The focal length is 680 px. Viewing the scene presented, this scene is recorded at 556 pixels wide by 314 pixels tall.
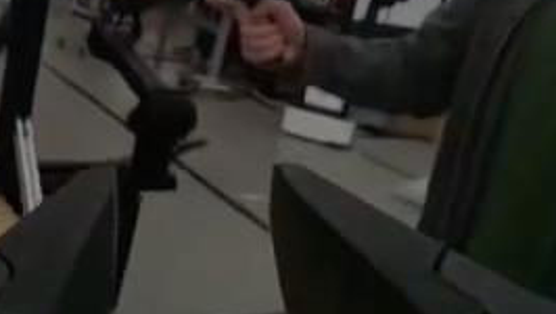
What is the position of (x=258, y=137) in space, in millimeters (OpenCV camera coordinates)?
(-172, -161, 5423)

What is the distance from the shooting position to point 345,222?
0.282ft

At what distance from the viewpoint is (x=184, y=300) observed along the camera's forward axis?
9.092 ft

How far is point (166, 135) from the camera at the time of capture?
1.040 meters

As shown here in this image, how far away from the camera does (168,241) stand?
322.5 centimetres

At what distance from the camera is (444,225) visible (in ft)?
2.719

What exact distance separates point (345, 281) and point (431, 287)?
0.014 m

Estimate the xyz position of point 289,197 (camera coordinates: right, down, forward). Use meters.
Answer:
(0.001, 0.006, 0.100)

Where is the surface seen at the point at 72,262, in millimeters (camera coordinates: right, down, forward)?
(-21, 11, 69)

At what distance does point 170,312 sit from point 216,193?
1.447 metres

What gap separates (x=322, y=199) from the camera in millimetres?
93

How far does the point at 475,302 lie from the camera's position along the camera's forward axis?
0.069 metres

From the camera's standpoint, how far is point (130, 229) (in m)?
1.048

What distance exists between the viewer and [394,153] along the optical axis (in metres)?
5.843

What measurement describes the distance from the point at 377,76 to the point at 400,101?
1.82 inches
